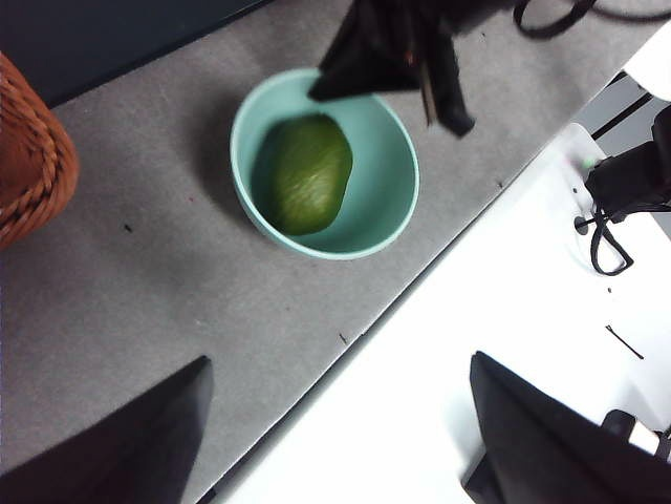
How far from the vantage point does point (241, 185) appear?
265mm

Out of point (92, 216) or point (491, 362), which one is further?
point (92, 216)

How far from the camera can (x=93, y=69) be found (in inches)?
12.01

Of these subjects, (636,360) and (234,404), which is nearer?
(234,404)

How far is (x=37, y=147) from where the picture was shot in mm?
228

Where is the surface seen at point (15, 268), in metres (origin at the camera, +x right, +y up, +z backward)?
(-0.180, -0.009, -0.262)

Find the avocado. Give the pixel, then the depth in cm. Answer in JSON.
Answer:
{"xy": [305, 173], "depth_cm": 29.7}

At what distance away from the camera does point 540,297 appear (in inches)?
17.00

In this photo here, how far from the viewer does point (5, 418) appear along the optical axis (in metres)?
0.25

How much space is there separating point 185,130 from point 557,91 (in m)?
0.40

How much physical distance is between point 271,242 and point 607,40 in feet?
1.69

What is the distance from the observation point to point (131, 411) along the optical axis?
92mm

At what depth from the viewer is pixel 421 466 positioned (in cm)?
34.3

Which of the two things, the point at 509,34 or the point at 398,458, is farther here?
the point at 509,34

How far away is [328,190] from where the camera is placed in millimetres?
301

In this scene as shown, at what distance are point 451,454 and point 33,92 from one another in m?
0.35

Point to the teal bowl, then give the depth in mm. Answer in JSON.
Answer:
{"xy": [393, 210], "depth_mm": 325}

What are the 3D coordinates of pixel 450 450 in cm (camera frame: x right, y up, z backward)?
(7.9, -14.7, -35.6)

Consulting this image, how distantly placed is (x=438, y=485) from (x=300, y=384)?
0.13 meters
